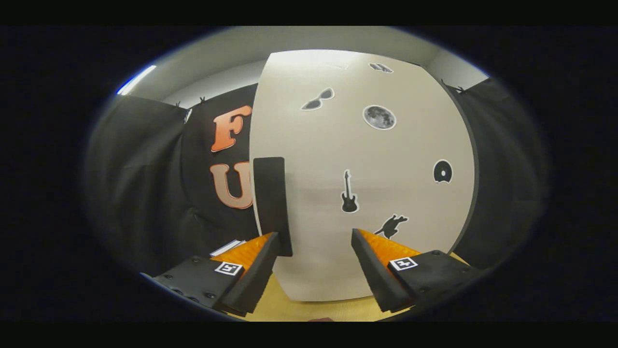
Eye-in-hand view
(1) What distance separates the spot at pixel x=204, y=208 from the camera? [millimetres]
Solution: Approx. 736mm.
(2) Using depth, how far is the spot at pixel x=233, y=108 from the spot at pixel x=204, y=208? [millimetres]
Solution: Approx. 649mm.
(3) Camera-to-spot at pixel x=233, y=108 range? [millimetres]
Solution: Approx. 665mm.
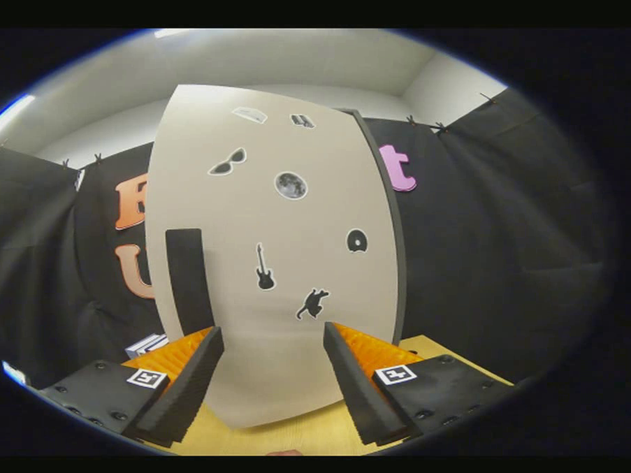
(4) What distance separates the spot at pixel x=415, y=295 from the camera? [millimetres]
Solution: Approx. 878mm.
(5) Using depth, how far is the spot at pixel x=131, y=341 from the spot at pixel x=124, y=212? [millimetres]
Solution: Approx. 620mm.
(6) Camera-to-spot at pixel x=124, y=212 range? [millimetres]
Solution: Approx. 651mm.
